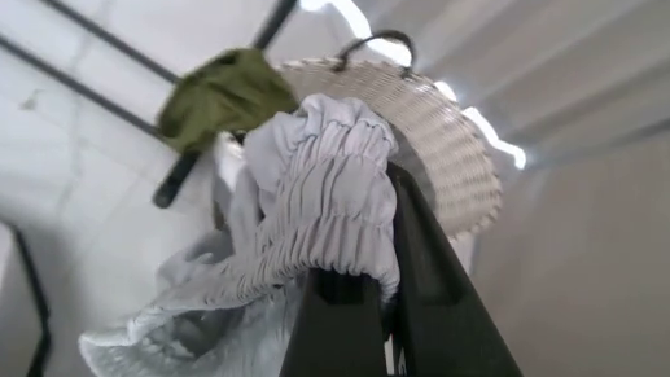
Q1. The spot at pixel (570, 65) is how far from the spot at pixel (572, 48)?
A) 2.3 in
B) 3.8 in
A1. A

Q2. What is the direct line distance between the spot at pixel (436, 153) and the spot at pixel (196, 13)?
A) 28.8 in
B) 124.7 in
C) 59.9 in
D) 13.8 in
A2. A

Q3. What's the camera depth reading for the spot at pixel (196, 13)?
A) 65.2 in
B) 43.2 in
A3. B

Q4. How far would I have to move to get from the spot at pixel (298, 79) to the spot at pixel (541, 187) in a straight line?
A) 78.6 in
B) 37.8 in
A4. B

Q5. which one is more distant the spot at pixel (541, 187) or the spot at pixel (646, 271)
A) the spot at pixel (541, 187)
B) the spot at pixel (646, 271)
A5. A

Q6. Work out how far the spot at pixel (436, 153) is from the camera's viewpoint.
A) 97.3 in
B) 57.6 in
C) 164.2 in
D) 34.1 in
A6. D

Q7. Which sits closer to the camera, the spot at pixel (298, 79) or the spot at pixel (572, 48), in this frame?
A) the spot at pixel (572, 48)
B) the spot at pixel (298, 79)
A7. B

Q8. 34 in — is the spot at pixel (570, 65) closer than that to the camera?
A) No
B) Yes
A8. A

